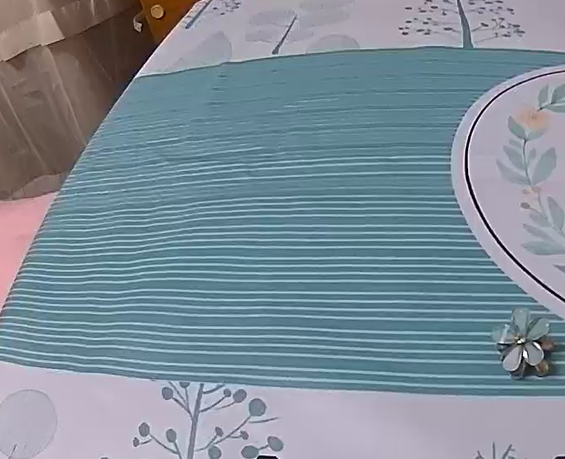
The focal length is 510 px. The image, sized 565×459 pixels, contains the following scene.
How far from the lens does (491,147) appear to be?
22.9 cm

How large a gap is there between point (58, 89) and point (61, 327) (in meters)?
0.991

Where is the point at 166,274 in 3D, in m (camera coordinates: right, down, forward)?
(-0.053, 0.018, 0.225)

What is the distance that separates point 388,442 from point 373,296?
0.192 ft

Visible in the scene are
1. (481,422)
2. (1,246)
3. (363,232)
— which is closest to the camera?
(481,422)

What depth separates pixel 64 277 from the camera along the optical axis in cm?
25.1

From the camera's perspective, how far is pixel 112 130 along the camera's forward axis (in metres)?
0.332

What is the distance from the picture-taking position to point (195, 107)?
1.047 feet

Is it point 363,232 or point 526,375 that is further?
point 363,232

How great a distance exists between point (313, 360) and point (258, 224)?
0.245 ft

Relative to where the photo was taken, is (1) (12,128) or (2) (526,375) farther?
(1) (12,128)

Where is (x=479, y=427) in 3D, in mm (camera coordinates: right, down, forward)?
(61, 62, 144)

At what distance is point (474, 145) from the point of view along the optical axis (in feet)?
0.761

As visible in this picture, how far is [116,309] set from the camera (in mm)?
223

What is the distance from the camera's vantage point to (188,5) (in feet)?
3.193

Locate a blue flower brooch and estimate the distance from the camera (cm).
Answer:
[525,344], 14.6 cm

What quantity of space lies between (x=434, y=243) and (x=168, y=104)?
0.213 metres

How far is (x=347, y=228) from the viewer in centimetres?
21.5
